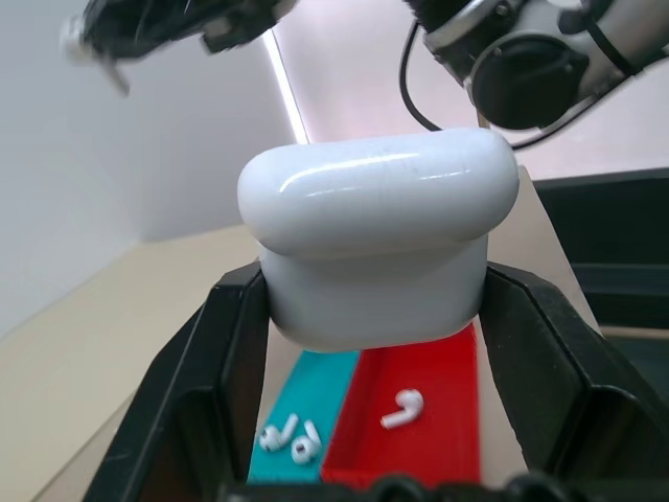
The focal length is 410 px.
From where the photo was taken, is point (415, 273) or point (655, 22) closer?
point (415, 273)

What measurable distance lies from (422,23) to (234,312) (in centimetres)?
25.8

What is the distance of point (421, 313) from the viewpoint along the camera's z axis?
3.50 inches

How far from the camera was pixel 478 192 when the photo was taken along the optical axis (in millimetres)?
71

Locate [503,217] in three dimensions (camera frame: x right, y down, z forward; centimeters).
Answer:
(3.1, -0.7, 7.6)

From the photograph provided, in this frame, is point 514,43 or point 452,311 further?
point 514,43

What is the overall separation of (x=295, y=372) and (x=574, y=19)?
311 mm

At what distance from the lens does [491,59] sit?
256mm

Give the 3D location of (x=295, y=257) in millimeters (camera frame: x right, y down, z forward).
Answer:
(-7, 1, 80)

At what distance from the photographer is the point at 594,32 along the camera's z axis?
246 mm

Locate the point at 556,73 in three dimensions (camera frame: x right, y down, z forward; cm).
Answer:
(14.0, -11.4, 25.5)

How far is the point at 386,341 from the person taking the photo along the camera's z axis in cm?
9.2

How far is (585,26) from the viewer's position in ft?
0.808

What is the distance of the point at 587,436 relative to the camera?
6.2 cm

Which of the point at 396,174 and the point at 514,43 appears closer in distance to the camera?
the point at 396,174

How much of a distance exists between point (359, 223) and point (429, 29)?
24.5cm

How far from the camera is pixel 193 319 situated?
72 millimetres

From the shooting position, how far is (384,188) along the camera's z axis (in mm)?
71

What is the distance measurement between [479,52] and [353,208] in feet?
0.801

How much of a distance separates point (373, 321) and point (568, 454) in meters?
0.042

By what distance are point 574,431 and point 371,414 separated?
0.744 ft
